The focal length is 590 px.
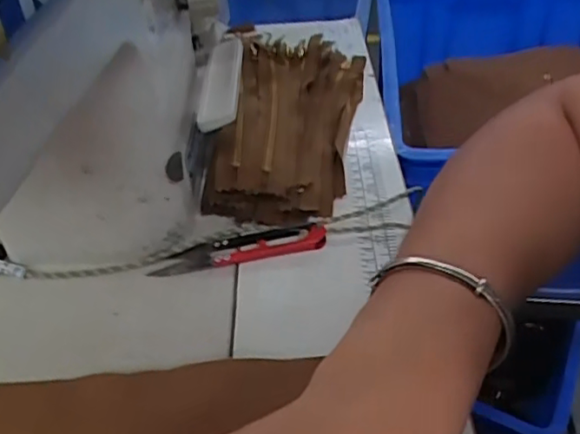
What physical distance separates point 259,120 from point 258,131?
0.64 inches

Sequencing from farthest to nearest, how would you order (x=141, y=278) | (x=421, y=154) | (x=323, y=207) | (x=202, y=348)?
(x=421, y=154)
(x=323, y=207)
(x=141, y=278)
(x=202, y=348)

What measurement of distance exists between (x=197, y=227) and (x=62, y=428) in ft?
0.512

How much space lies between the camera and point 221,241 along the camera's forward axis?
361mm

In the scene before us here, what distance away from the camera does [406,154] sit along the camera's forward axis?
1.790ft

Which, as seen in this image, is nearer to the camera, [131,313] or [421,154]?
[131,313]

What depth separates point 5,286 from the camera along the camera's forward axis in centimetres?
34.7

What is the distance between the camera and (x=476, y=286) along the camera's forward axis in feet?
0.771

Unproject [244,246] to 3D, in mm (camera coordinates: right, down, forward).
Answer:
(-28, 18, 360)

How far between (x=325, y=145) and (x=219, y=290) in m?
0.156

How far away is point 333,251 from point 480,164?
0.347ft

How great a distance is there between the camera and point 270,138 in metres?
0.417

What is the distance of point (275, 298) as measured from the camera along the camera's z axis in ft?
1.075

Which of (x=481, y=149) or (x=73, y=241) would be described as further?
(x=73, y=241)

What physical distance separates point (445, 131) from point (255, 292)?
0.623 metres

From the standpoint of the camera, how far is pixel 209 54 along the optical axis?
427 millimetres

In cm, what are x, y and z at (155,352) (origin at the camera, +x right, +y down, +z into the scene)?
(-7.0, 7.0, 30.5)

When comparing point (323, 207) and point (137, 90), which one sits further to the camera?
point (323, 207)

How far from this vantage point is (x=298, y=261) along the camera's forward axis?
1.146 feet

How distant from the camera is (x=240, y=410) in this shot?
0.864ft

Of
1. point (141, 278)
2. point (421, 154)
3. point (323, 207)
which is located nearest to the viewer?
point (141, 278)

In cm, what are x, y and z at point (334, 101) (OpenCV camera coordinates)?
(3.6, -9.4, 47.7)

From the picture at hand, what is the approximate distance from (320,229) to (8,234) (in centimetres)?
18.5
